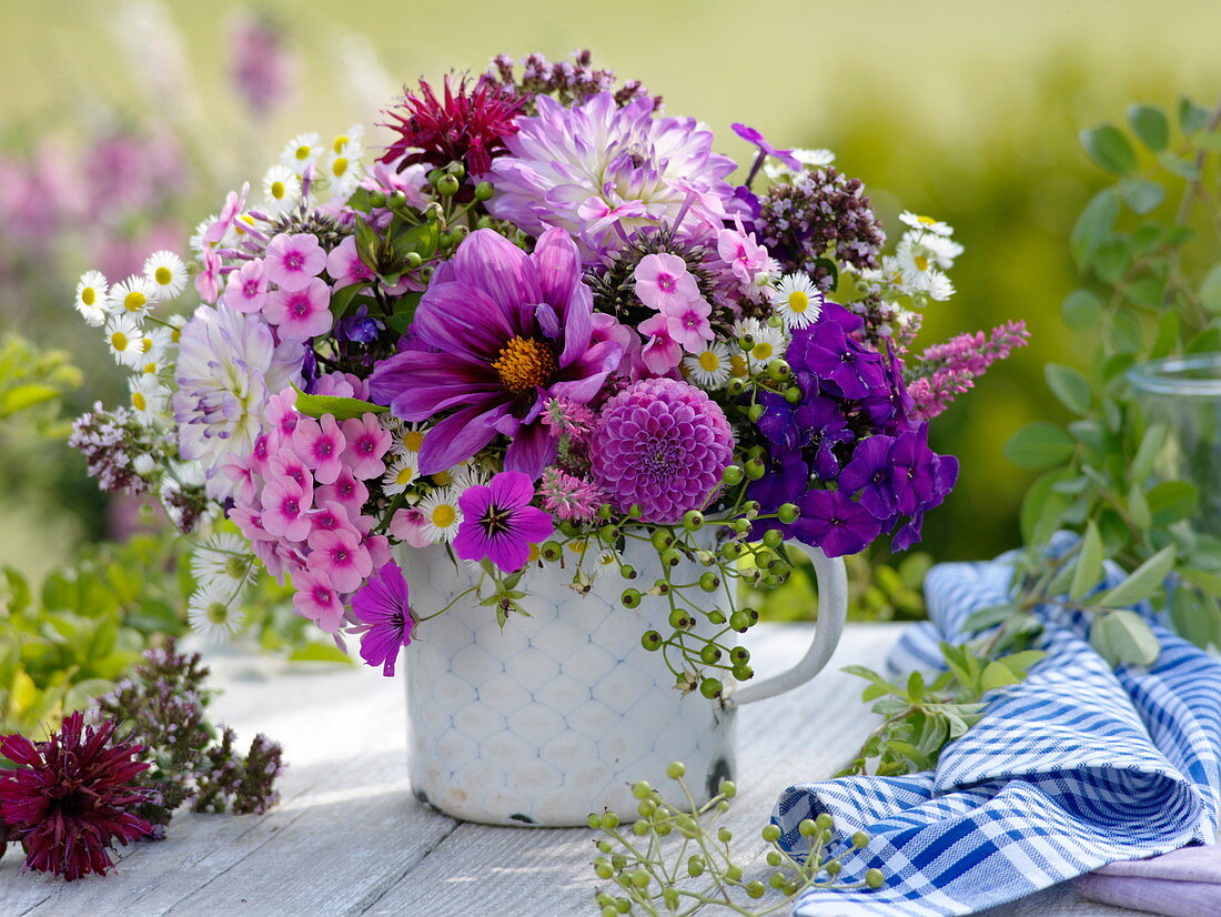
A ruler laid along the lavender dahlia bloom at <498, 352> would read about 0.100 metres.
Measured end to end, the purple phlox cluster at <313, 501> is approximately 0.091 metres.
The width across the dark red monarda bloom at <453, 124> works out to 0.053 metres.
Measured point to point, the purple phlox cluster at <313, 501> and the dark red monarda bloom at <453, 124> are 0.153 metres apart.
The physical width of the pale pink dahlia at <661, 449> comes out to 0.050 metres.
